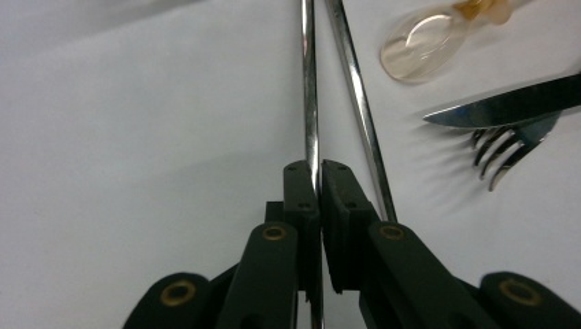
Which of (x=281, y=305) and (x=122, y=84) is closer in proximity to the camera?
(x=281, y=305)

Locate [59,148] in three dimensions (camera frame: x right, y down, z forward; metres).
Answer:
(-0.099, -0.007, 0.126)

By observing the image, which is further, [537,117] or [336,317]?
[537,117]

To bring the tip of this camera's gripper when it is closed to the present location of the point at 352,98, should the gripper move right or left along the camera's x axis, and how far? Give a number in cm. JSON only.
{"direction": "right", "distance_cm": 1.9}

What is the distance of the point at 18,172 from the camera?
4.87 inches

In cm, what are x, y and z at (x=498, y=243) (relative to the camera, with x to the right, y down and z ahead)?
(9.0, 3.4, 12.8)

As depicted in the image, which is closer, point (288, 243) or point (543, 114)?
point (288, 243)

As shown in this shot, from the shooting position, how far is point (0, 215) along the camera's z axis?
12.0 cm

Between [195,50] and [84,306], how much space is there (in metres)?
0.12

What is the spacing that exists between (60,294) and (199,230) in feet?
0.19

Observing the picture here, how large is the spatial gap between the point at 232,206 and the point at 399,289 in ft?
0.28

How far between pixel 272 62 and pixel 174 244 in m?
0.09

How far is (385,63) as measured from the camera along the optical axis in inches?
5.48

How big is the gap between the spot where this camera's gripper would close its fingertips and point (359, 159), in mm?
29

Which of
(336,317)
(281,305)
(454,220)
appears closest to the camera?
(281,305)

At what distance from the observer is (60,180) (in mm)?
124

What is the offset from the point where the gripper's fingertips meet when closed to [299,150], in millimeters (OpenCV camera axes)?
(-6, -14, 17)

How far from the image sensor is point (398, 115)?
13.5cm

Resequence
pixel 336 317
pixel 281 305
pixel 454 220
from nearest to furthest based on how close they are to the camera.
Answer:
1. pixel 281 305
2. pixel 336 317
3. pixel 454 220

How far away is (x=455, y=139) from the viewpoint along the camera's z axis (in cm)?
13.4

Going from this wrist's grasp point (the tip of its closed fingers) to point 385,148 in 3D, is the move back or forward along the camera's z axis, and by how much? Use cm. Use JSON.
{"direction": "forward", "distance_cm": 1.9}

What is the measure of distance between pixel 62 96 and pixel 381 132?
0.468ft

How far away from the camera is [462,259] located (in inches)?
4.96

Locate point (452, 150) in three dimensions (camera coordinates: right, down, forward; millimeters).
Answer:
(73, -7, 133)

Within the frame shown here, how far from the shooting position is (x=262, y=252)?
6.1 cm

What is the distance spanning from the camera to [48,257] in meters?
0.12

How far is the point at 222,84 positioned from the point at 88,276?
0.317ft
